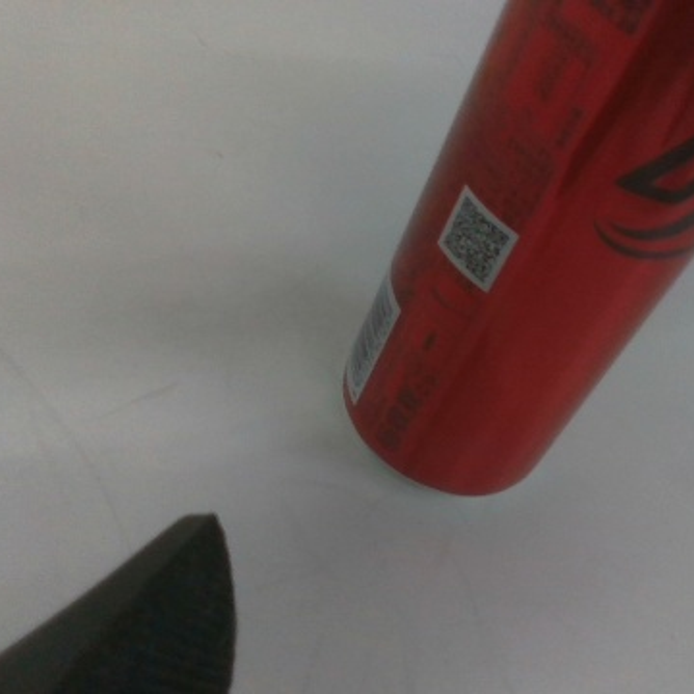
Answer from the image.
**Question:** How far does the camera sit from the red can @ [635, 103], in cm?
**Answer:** 14.6 centimeters.

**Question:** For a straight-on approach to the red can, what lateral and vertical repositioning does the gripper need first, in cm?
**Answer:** Right 2.4 centimeters, then up 5.8 centimeters.

